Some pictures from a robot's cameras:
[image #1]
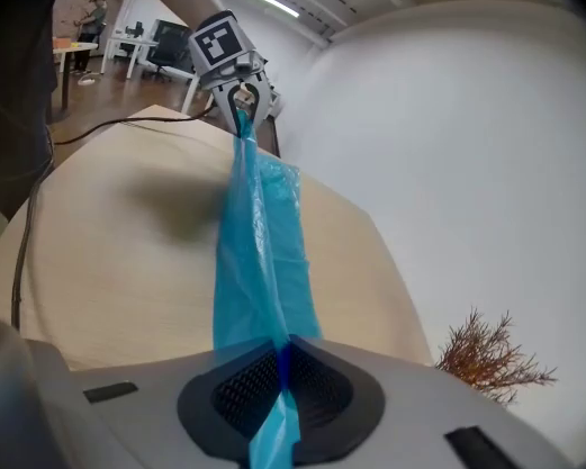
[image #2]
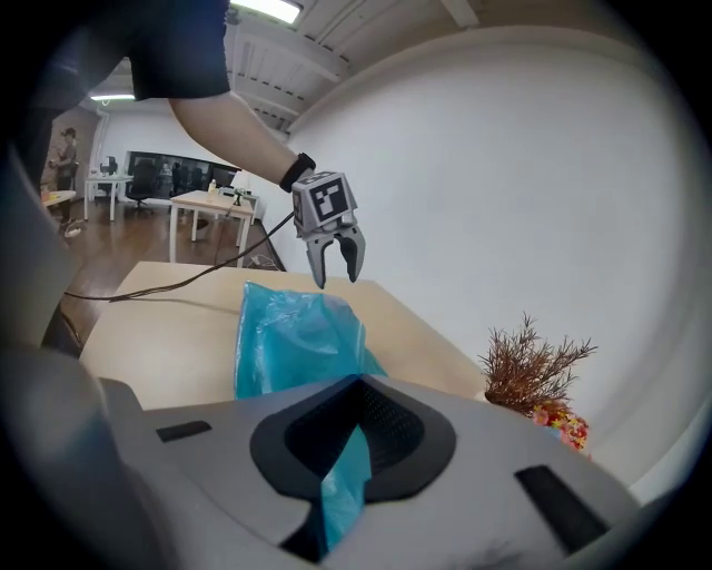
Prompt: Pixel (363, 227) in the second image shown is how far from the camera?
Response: Close to 1.046 metres.

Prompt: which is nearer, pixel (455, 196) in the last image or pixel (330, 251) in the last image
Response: Pixel (455, 196) in the last image is nearer the lens.

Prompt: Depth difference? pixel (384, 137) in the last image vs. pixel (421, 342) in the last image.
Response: by 0.391 metres

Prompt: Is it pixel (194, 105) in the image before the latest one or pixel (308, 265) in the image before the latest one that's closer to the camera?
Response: Pixel (308, 265) in the image before the latest one sits closer.

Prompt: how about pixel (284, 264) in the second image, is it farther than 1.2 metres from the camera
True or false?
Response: true

